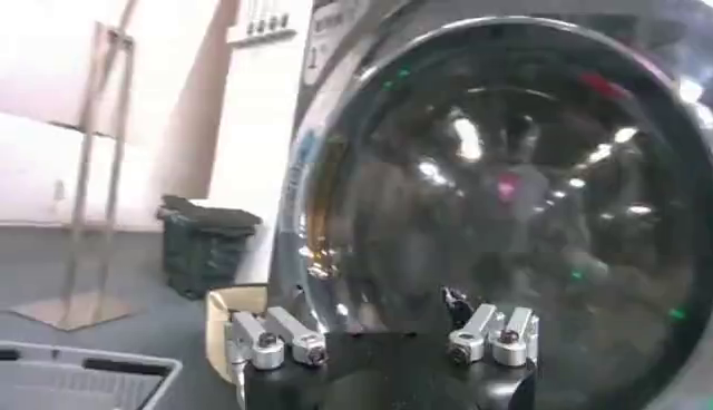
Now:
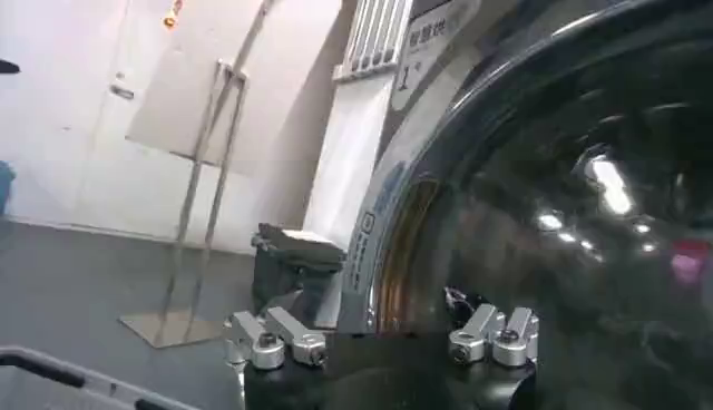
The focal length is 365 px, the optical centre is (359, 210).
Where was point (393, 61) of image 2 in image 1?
[290, 28]
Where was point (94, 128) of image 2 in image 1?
out of view
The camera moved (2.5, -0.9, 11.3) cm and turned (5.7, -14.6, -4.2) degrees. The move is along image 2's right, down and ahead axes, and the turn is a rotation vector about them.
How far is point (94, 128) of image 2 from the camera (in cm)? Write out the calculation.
Same point in image 1: out of view, so can't triangulate
Depth by eye ≈ 241.1 cm
